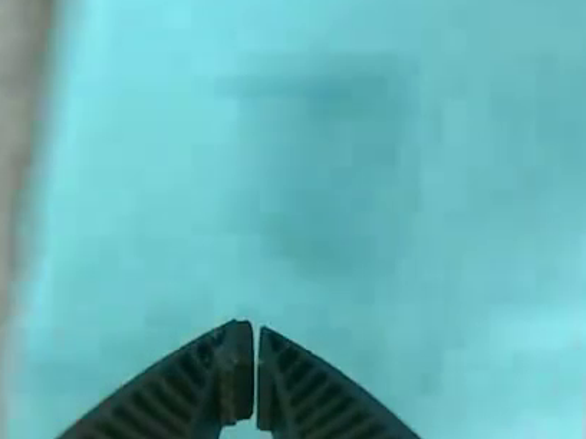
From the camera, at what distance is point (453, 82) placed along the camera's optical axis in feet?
0.60

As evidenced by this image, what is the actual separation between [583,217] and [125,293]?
140 mm

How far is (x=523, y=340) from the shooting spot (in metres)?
0.21

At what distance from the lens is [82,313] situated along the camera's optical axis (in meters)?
0.19

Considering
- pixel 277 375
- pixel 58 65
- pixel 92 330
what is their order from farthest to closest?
1. pixel 92 330
2. pixel 58 65
3. pixel 277 375

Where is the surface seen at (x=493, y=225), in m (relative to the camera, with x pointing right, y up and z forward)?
(0.060, -0.002, 0.195)

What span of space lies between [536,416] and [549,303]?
41 millimetres

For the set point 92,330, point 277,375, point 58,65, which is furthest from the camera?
point 92,330

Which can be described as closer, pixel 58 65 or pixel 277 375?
pixel 277 375

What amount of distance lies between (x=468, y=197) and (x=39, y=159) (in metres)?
0.12

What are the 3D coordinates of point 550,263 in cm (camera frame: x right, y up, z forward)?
(8.0, -1.4, 20.0)

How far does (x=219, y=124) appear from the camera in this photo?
180 millimetres

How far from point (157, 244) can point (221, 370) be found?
3.13 inches

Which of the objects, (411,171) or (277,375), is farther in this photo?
(411,171)

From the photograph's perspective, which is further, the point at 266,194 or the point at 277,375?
the point at 266,194

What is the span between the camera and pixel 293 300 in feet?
0.65

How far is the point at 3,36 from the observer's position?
0.17 metres

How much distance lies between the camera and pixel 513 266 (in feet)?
0.65

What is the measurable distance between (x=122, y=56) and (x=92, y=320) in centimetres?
7.8

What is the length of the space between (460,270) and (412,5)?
0.260 feet

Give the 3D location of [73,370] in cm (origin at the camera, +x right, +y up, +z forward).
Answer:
(-6.7, -4.6, 19.7)

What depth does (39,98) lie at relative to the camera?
0.17m

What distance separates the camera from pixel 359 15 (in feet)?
0.57
